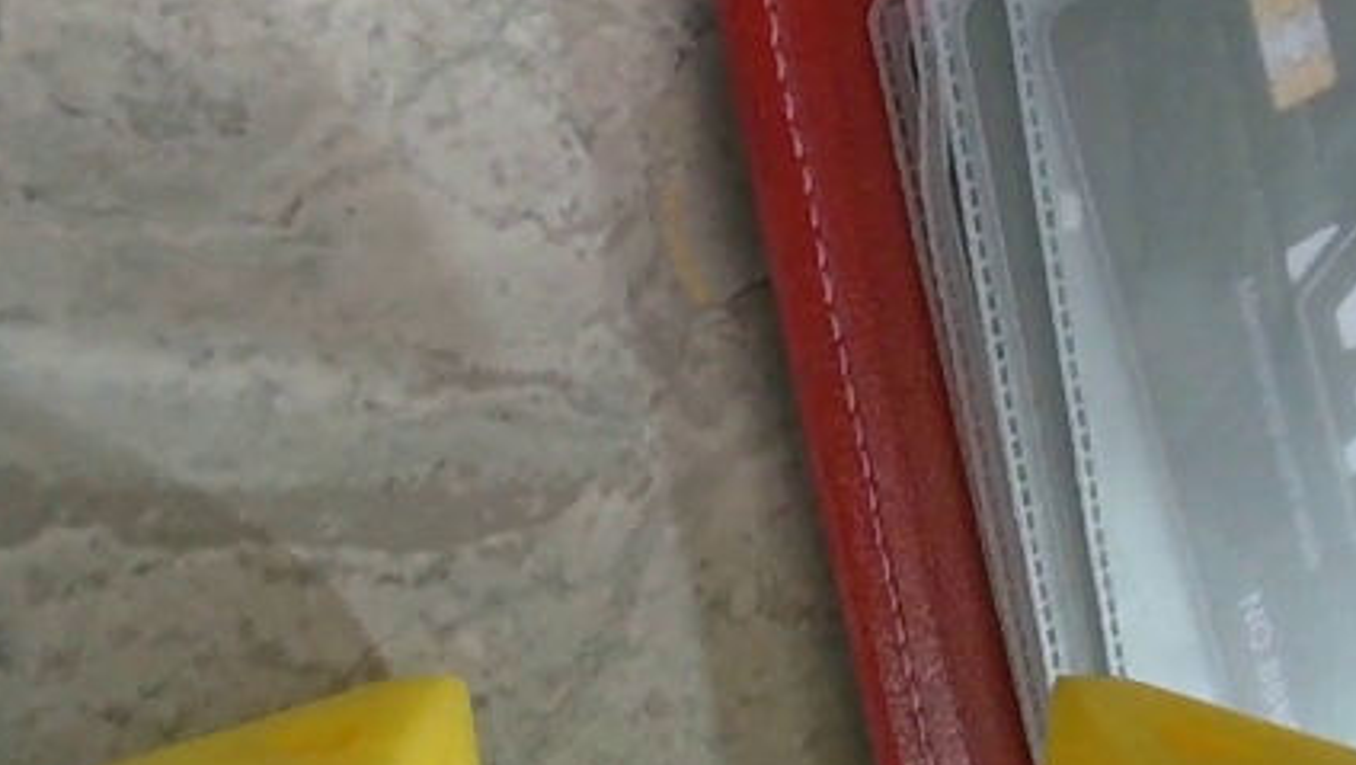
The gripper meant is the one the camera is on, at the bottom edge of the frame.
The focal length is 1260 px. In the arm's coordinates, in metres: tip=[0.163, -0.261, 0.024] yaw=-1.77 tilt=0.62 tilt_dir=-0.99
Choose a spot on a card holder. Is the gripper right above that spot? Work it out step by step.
Card holder: at (839, 337)
Going straight down, the gripper lands at: (688, 692)
Gap right in the image ≈ 0.010 m
Gap up in the image ≈ 0.031 m
Image right, in the arm's axes = (cos(yaw), sin(yaw)) = (cos(-1.77), sin(-1.77)) = (-0.198, -0.980)
Image up, in the arm's axes = (-sin(yaw), cos(yaw)) = (0.980, -0.198)
Move = gap right × image right + gap up × image up = 0.010 × (-0.198, -0.980) + 0.031 × (0.980, -0.198) = (0.028, -0.016) m
New position = tip + move = (0.163, -0.261) + (0.028, -0.016) = (0.191, -0.277) m
Distance to move = √(0.028² + (-0.016)²) = 0.032 m
Lined up (within 0.02 m)? 0.032 ≥ 0.02, so no
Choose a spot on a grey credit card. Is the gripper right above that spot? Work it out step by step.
Grey credit card: at (1319, 321)
Going straight down, the gripper lands at: (688, 692)
Gap right in the image ≈ 0.058 m
Gap up in the image ≈ 0.030 m
Image right, in the arm's axes = (cos(yaw), sin(yaw)) = (cos(-1.77), sin(-1.77)) = (-0.198, -0.980)
Image up, in the arm's axes = (-sin(yaw), cos(yaw)) = (0.980, -0.198)
Move = gap right × image right + gap up × image up = 0.058 × (-0.198, -0.980) + 0.030 × (0.980, -0.198) = (0.018, -0.063) m
New position = tip + move = (0.163, -0.261) + (0.018, -0.063) = (0.181, -0.324) m
Distance to move = √(0.018² + (-0.063)²) = 0.066 m
Lined up (within 0.02 m)? 0.066 ≥ 0.02, so no
